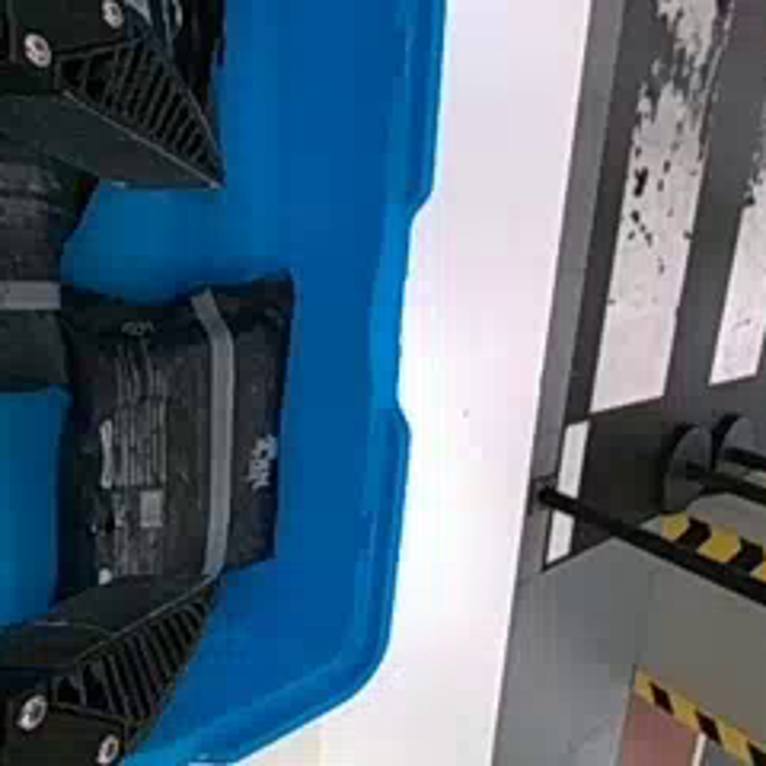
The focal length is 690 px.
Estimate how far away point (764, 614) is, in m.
2.202
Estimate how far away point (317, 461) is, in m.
0.283
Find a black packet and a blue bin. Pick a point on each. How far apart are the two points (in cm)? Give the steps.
Black packet: pixel (173, 365), depth ≈ 23.5 cm
Blue bin: pixel (330, 71), depth ≈ 24.6 cm
Offset in the image plane ≈ 11.7 cm
Depth offset = 24.6 - 23.5 = 1.1 cm
Straight-line distance = sqrt(offset in the image plane^2 + depth offset^2) = sqrt(11.7^2 + 1.1^2) = 11.8 cm
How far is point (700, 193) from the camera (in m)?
2.049
